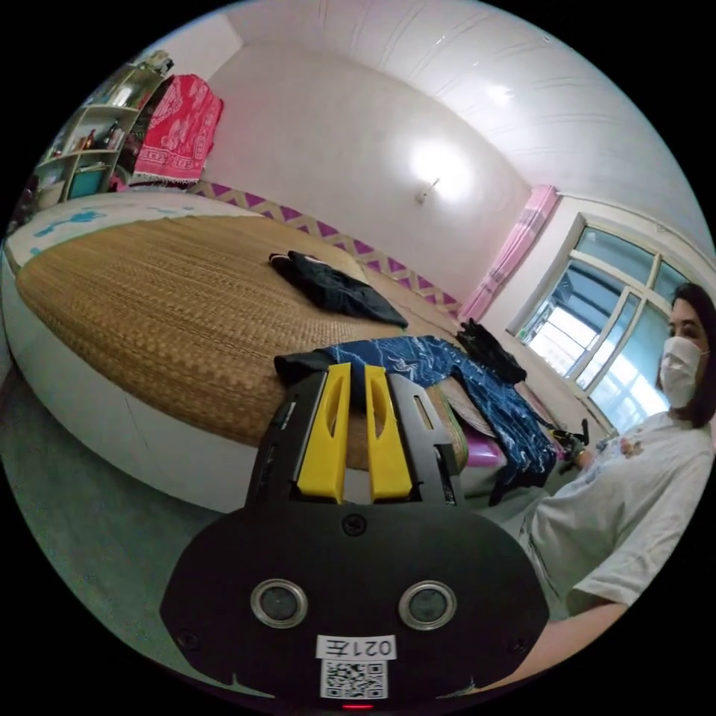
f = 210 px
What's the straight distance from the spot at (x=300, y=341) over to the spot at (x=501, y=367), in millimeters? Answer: approximately 1380 millimeters
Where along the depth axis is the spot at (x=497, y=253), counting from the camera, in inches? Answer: approximately 105.1 inches
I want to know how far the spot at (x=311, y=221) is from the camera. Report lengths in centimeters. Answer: approximately 221.4 centimeters
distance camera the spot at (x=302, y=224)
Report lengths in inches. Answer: approximately 86.9 inches
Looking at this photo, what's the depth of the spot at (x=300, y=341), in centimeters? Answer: approximately 36.9 centimeters
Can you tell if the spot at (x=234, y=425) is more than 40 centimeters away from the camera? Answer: no
